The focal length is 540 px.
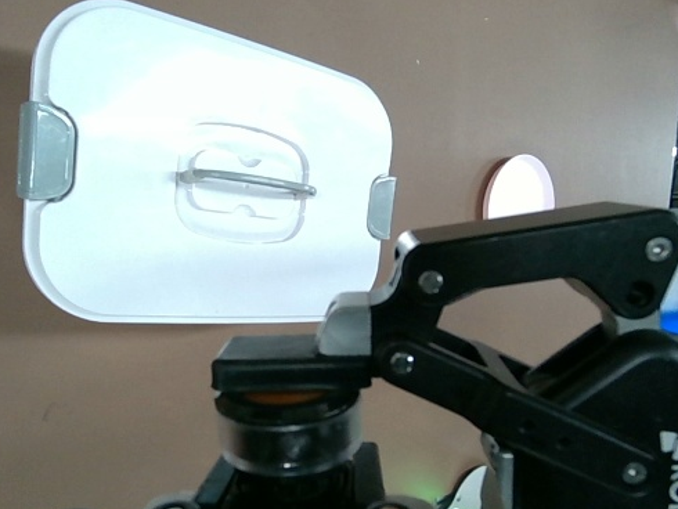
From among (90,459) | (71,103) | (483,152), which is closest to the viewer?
(71,103)

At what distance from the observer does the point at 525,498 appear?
0.415 ft

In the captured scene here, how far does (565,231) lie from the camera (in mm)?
125

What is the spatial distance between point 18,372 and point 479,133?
70.7cm

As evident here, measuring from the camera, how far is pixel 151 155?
0.41 meters

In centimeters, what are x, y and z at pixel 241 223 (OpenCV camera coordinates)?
(-8.3, -2.6, 45.8)

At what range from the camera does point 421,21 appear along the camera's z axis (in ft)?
2.51

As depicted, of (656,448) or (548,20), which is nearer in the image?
(656,448)

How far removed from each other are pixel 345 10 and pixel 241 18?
148 millimetres

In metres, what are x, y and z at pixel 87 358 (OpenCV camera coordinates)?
(-0.257, 0.107, 0.538)

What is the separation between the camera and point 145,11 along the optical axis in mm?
401

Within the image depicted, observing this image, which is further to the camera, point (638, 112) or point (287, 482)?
point (638, 112)

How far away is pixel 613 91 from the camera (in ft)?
3.57

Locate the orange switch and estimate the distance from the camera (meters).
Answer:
(288,437), 0.114 meters

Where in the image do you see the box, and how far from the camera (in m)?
[119,246], 0.400 m

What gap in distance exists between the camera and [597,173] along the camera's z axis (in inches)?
42.62

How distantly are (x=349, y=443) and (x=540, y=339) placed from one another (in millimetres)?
989

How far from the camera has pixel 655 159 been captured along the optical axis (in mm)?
1225

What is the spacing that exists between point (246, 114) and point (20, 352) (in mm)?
314
